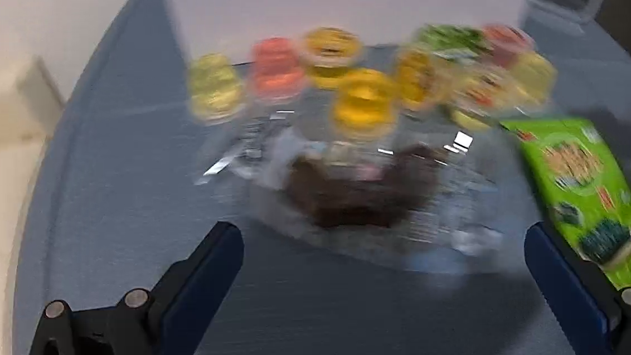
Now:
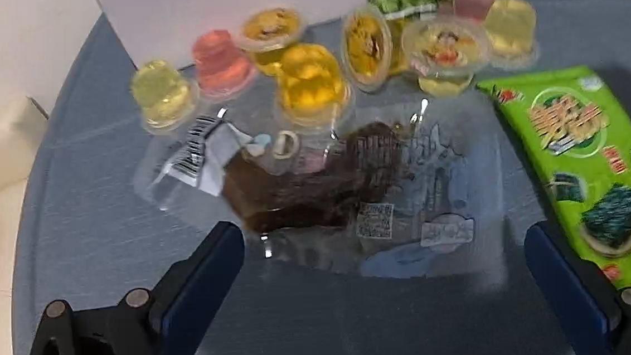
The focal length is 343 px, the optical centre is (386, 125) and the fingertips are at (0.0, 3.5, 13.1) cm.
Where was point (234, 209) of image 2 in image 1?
[296, 205]
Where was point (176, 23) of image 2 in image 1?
[237, 23]
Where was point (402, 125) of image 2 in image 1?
[440, 150]
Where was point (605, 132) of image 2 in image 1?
[600, 176]
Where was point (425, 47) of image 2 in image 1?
[464, 87]
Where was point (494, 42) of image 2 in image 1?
[519, 90]
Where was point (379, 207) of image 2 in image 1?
[421, 215]
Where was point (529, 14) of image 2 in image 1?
[549, 70]
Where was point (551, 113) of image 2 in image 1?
[559, 155]
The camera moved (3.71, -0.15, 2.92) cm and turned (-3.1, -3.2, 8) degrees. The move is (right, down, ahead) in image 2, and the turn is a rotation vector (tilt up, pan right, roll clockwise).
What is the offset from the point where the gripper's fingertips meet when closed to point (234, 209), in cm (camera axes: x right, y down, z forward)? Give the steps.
In image 1: (296, 205)
Lens distortion: too large to triangulate
Depth ≈ 13.7 cm
Right of the camera ≈ -6.7 cm
Down from the camera ≈ 3.7 cm
Offset = (right, down, depth) - fingertips = (-6.7, 3.7, 13.7) - (0.0, 3.5, 13.1) = (-6.7, 0.2, 0.6) cm
Would the fingertips close on that exact spot? no
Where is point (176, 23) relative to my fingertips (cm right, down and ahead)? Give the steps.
In image 1: (237, 23)
Lens distortion: too large to triangulate
Depth ≈ 18.6 cm
Right of the camera ≈ -13.7 cm
Down from the camera ≈ -6.6 cm
Offset = (right, down, depth) - fingertips = (-13.7, -6.6, 18.6) - (0.0, 3.5, 13.1) = (-13.7, -10.1, 5.5) cm
Would the fingertips close on that exact spot? no
